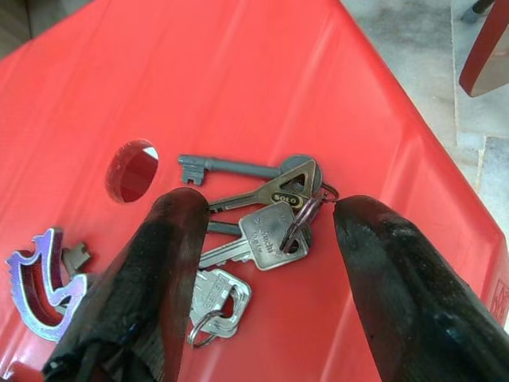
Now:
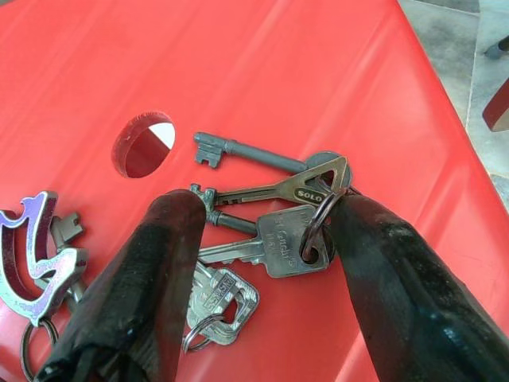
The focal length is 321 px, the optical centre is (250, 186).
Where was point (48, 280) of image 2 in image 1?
[66, 305]
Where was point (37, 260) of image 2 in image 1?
[54, 289]
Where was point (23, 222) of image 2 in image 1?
[37, 258]
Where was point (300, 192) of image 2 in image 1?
moved
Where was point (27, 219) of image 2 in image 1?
[40, 254]
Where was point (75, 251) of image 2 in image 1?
[85, 275]
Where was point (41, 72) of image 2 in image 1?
[33, 125]
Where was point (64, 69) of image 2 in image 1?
[52, 119]
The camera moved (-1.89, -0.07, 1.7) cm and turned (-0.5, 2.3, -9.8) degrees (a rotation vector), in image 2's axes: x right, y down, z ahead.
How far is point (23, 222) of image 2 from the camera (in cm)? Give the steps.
In image 1: (37, 258)
Lens distortion: small
Without the rotation = (37, 258) rotated by (0.5, -2.3, 9.8) degrees = (9, 218)
Shift in x = 9 − 23 = -14 px
Pixels from centre = 9 − 250 = -241 px
Depth = (focal length × move right − pixels from centre × move ahead) / shift = (321 × (-1.89) − (-241) × 1.7) / (-14) = (-606.69 − (-409.7)) / (-14) = -196.99 / (-14) = 14.1 cm
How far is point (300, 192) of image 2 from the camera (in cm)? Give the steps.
In image 1: it moved, so can't triangulate
Estimated depth ≈ 11.9 cm
